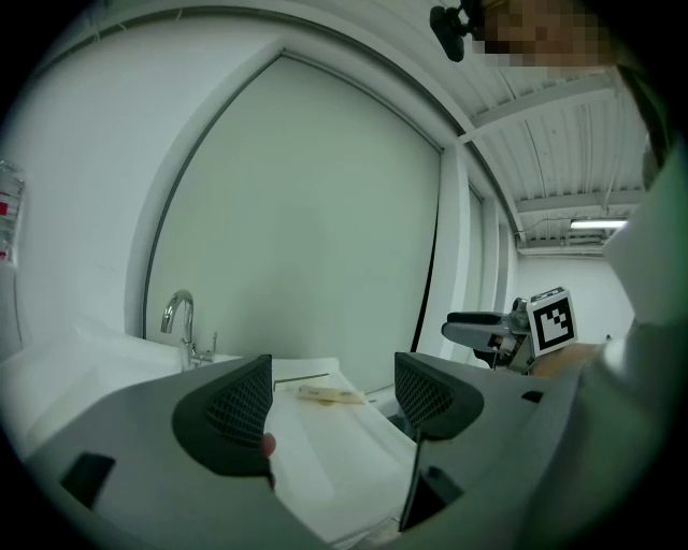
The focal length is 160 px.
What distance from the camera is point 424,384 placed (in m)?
0.06

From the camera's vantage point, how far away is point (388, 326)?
93.9 centimetres

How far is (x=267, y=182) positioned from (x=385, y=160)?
0.73 meters

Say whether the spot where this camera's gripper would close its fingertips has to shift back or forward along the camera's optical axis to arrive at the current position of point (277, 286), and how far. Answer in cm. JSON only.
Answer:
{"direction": "forward", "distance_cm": 51.2}

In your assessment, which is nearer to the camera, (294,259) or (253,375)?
(253,375)

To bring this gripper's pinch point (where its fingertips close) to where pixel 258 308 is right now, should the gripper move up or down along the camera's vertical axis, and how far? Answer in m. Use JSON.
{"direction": "down", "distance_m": 0.077}

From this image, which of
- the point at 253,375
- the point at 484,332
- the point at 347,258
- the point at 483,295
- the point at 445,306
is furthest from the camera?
the point at 483,295

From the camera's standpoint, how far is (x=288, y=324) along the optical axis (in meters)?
0.65

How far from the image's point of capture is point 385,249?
89.4cm

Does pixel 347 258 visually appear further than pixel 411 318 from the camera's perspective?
No

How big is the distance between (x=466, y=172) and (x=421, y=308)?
1.32 metres

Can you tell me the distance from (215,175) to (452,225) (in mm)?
1467

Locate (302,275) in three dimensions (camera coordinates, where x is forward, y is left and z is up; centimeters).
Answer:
(67.1, 17.1, -0.1)

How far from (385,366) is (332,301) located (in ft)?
2.00

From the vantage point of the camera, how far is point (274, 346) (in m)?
0.62

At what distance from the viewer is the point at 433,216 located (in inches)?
45.29

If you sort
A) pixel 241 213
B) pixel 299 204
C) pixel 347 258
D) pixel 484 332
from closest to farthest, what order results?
pixel 484 332 → pixel 241 213 → pixel 299 204 → pixel 347 258

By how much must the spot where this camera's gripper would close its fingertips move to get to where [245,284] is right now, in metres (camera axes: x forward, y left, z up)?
(0.450, 0.376, 0.020)

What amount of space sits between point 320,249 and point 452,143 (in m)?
1.61

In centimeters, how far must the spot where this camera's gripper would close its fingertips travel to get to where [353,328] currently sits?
73.4

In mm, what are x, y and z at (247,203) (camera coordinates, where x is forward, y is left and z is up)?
(547, 369, 279)

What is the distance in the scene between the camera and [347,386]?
48.3 centimetres

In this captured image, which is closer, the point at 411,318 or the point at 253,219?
the point at 253,219

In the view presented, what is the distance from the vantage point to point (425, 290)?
1.11 metres

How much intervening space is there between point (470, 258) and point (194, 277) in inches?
80.76

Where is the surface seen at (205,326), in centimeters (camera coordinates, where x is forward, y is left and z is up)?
(48.5, 51.0, -18.9)

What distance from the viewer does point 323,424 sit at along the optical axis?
0.32m
